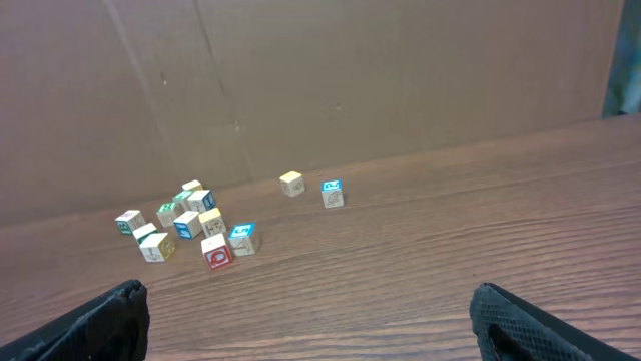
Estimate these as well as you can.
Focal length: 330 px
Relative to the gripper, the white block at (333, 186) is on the right.
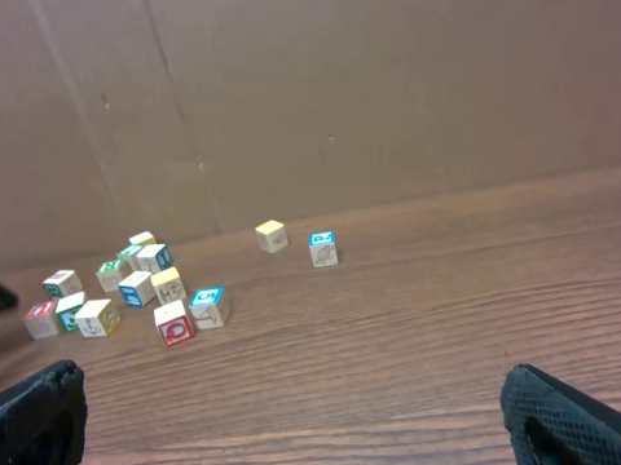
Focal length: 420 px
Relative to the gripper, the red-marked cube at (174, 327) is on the left.
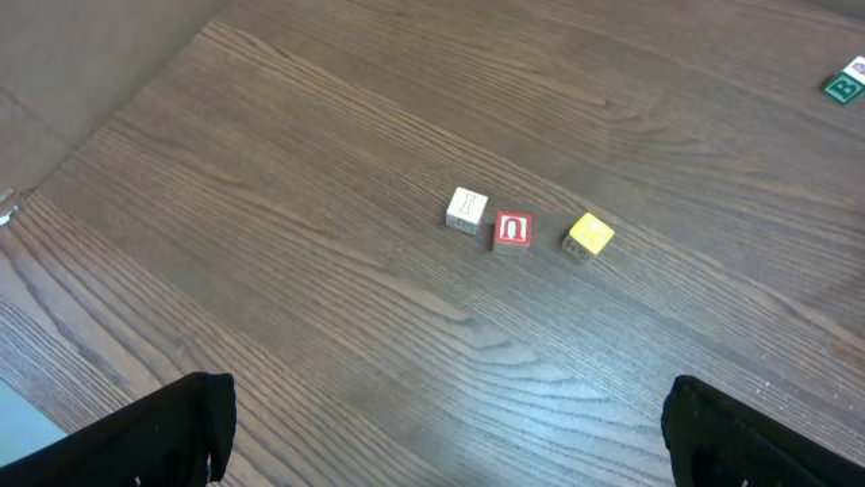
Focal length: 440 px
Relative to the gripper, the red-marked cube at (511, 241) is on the right.
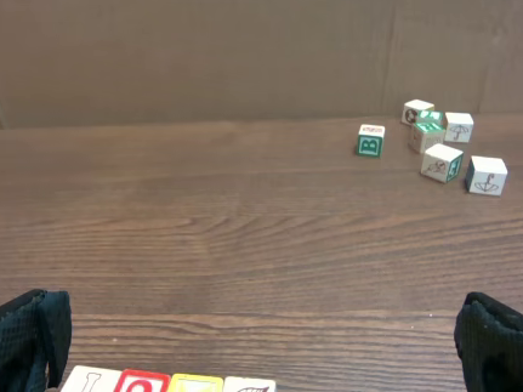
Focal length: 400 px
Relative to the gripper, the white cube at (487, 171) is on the right.
